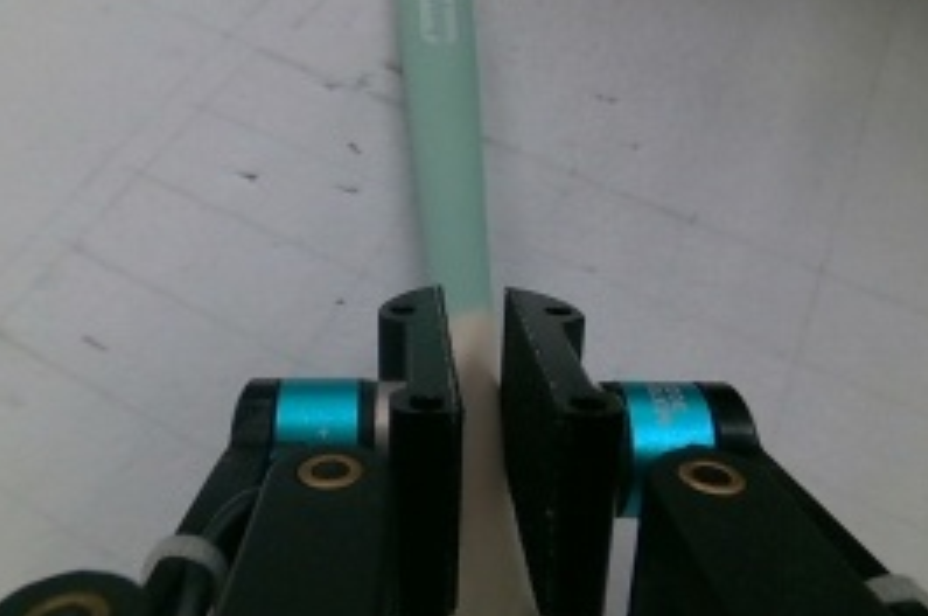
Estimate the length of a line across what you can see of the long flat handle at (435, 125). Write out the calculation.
Physical size ≈ 1.4 cm
Edges: (408, 128), (481, 122)
Size in pixels = √((481 - 408)² + (128 - 122)²) = 73 px
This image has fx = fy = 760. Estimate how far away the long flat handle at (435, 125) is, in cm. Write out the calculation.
Depth = focal length × physical size / size in pixels = 760 × 1.4 / 73 = 14.6 cm
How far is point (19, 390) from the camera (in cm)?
12.0
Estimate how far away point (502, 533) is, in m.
0.092
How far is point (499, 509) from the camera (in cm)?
9.4
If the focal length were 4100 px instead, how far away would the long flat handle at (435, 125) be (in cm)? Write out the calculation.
Depth = focal length × physical size / size in pixels = 4100 × 1.4 / 73 = 78.6 cm
